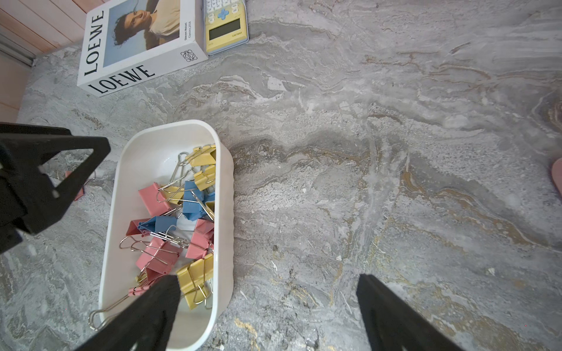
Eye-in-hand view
Can you tell me the distance from the gripper's fingers to the pink clip near column 157, row 207 (inches)? 9.9 inches
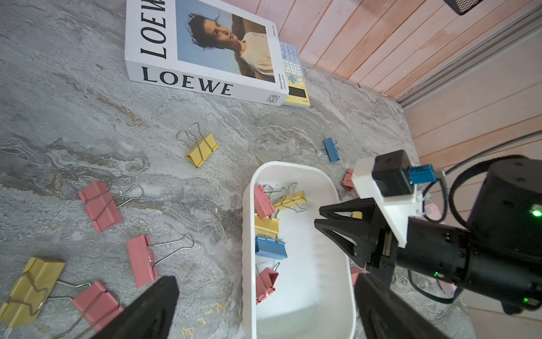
Can you tell me the distance from the gripper's fingers to the yellow binder clip near column 204, row 149 (inches)? 9.3 inches
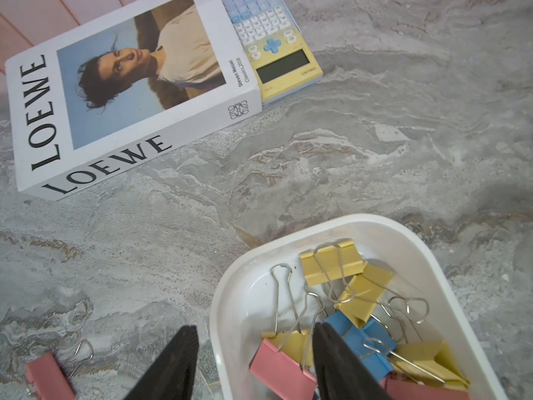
Can you tell me the distance from the gripper's fingers to the pink clip near column 275, row 368 (inches)? 4.3 inches
